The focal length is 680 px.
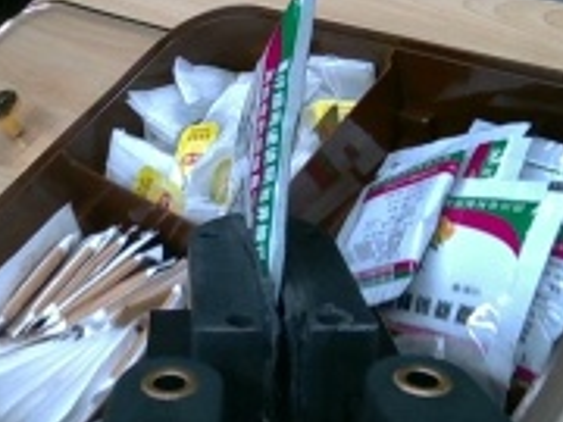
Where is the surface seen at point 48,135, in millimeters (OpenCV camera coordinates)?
(-160, -52, 453)

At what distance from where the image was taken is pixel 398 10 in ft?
1.44

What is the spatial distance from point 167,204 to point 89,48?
23.1 cm

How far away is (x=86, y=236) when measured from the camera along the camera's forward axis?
34.5 centimetres

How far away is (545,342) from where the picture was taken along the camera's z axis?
24.6 cm

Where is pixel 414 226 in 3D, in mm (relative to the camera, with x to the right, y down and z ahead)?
(51, 6, 274)

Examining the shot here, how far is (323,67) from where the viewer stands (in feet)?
1.15

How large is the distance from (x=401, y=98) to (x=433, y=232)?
9.3 centimetres

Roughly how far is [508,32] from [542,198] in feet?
0.57

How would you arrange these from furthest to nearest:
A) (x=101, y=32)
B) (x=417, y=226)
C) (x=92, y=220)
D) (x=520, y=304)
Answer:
(x=101, y=32) → (x=92, y=220) → (x=417, y=226) → (x=520, y=304)

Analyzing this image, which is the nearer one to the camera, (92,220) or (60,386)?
(60,386)

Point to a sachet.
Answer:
(279, 101)

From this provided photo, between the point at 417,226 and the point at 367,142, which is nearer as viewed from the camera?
the point at 417,226

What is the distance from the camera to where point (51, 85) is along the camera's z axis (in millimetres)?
489

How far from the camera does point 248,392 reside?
0.248ft

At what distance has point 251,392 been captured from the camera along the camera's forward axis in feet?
0.25

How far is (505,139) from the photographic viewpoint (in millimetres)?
295
